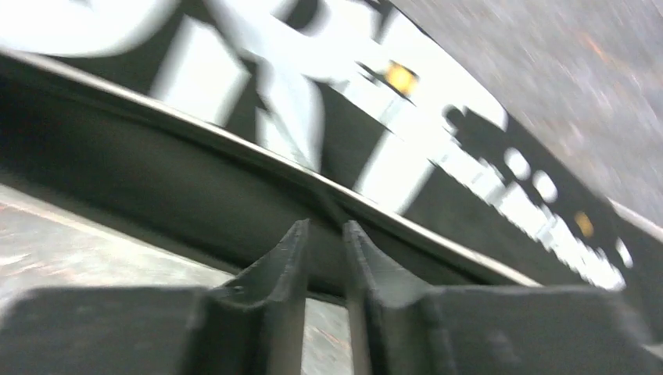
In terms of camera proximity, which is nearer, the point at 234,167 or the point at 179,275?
the point at 234,167

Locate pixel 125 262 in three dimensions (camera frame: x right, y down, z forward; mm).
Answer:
(-156, 57, 256)

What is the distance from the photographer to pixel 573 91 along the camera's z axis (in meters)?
0.27

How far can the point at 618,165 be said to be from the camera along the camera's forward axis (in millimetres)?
274

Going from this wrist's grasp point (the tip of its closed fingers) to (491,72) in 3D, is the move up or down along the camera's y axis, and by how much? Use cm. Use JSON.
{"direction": "up", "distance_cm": 10.9}

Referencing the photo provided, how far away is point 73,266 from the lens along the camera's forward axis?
0.834 feet

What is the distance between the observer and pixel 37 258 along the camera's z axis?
0.25 m

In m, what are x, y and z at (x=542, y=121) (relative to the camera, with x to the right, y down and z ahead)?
(0.171, -0.054, 0.269)

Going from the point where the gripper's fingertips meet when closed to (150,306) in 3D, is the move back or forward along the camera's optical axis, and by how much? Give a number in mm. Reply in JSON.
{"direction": "back", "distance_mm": 108}

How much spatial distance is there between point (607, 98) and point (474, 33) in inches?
4.80

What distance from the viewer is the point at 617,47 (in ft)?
0.89

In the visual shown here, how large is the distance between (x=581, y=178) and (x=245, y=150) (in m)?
0.27

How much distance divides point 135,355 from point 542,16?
1.099ft

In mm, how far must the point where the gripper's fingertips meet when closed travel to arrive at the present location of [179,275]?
164

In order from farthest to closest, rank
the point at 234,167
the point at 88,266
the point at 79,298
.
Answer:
the point at 88,266
the point at 234,167
the point at 79,298

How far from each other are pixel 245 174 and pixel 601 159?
28.3 centimetres

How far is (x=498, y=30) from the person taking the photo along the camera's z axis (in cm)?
26.4

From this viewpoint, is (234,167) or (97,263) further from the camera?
(97,263)

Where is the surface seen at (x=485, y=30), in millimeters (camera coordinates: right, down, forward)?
(122, -125, 264)

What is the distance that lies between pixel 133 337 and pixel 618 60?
36.5cm

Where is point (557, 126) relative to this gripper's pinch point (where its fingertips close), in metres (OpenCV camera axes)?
(0.185, -0.067, 0.120)

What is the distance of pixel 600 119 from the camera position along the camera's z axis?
0.27m

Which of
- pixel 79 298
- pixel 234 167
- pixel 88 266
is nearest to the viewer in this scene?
pixel 79 298

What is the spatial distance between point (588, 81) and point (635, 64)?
0.135 ft

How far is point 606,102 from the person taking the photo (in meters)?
0.27

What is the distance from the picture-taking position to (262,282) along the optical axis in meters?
0.09

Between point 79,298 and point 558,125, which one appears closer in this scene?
point 79,298
